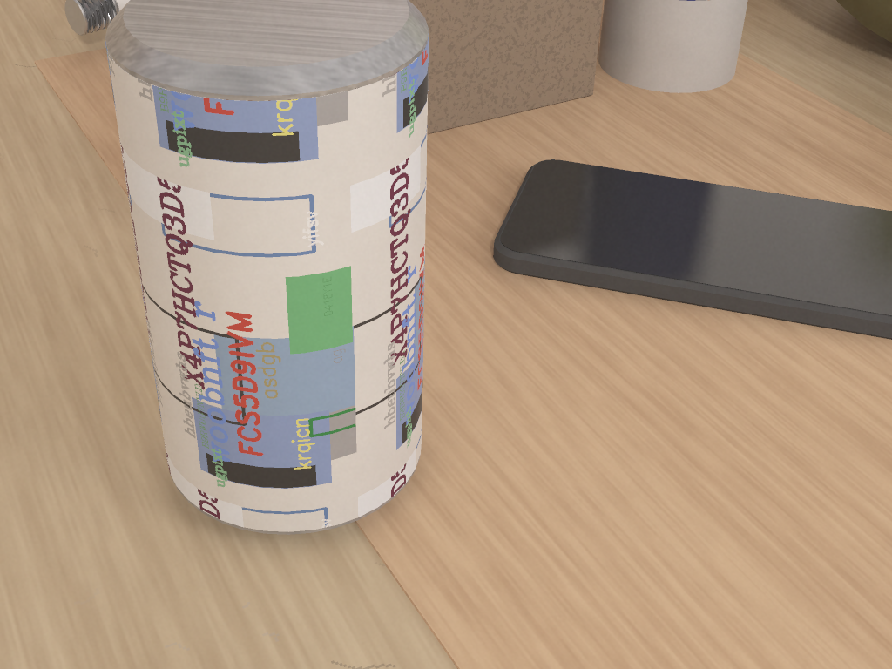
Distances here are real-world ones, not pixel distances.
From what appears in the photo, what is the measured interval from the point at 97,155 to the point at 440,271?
15.0cm

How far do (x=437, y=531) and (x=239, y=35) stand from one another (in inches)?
5.10

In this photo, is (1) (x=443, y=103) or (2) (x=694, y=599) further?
(1) (x=443, y=103)

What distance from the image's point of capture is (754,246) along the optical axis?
396mm

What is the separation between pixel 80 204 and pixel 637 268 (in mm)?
195

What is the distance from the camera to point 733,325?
1.224 feet

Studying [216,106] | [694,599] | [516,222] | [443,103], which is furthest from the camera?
[443,103]

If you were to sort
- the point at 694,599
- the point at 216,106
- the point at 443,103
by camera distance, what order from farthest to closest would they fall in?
1. the point at 443,103
2. the point at 694,599
3. the point at 216,106

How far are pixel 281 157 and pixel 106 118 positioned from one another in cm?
27.1

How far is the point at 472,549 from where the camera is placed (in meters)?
0.294

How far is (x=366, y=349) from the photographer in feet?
0.876

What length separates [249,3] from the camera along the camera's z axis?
0.250 meters

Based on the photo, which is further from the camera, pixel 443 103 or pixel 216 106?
pixel 443 103

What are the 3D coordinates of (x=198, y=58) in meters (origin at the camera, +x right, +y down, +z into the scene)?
(-0.046, -0.052, 0.227)

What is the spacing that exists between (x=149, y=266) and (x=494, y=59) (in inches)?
9.51

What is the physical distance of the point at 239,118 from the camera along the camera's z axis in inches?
8.91

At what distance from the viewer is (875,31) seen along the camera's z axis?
21.17 inches

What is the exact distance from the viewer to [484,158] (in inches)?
18.01

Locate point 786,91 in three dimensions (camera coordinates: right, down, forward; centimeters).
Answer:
(14.5, -10.3, 51.4)

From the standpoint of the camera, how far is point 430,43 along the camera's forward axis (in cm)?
45.0

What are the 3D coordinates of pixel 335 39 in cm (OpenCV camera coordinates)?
(-2.1, -5.8, 23.6)

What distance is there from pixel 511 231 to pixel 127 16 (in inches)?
7.11
